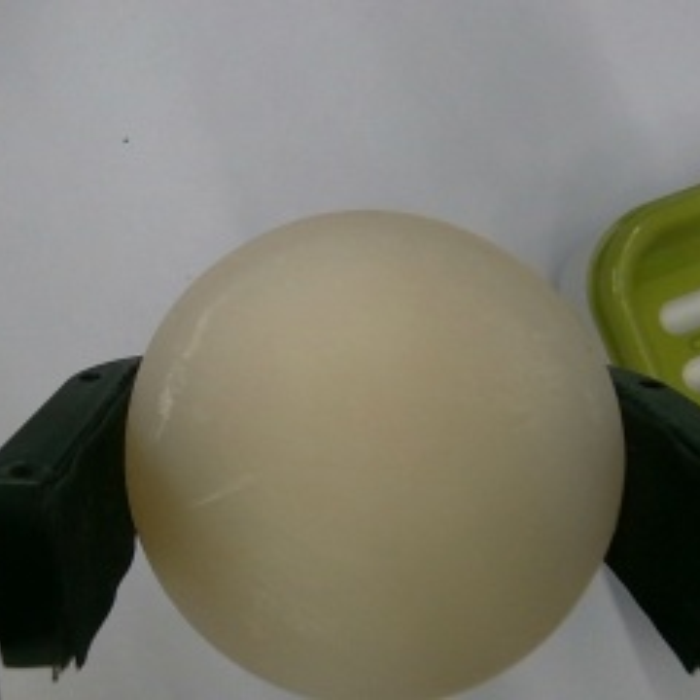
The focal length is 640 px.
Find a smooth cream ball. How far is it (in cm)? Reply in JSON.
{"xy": [377, 441], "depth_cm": 7.2}
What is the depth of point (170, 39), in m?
0.193
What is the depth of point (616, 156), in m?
0.187
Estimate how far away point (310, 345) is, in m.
0.073
